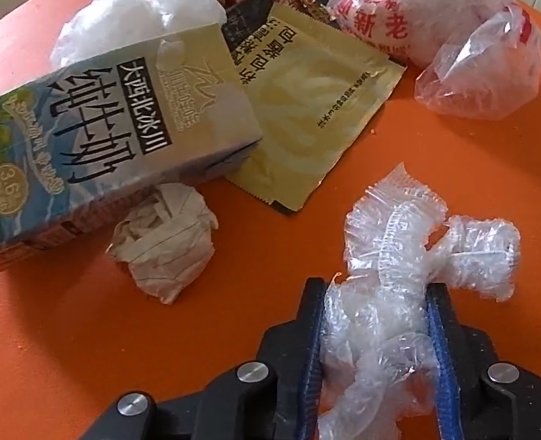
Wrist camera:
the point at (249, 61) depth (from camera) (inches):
9.7
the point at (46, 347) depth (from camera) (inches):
7.1
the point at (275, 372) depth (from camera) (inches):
3.2
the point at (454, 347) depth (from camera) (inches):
3.2
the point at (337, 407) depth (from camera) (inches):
3.8
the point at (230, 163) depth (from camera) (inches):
7.9
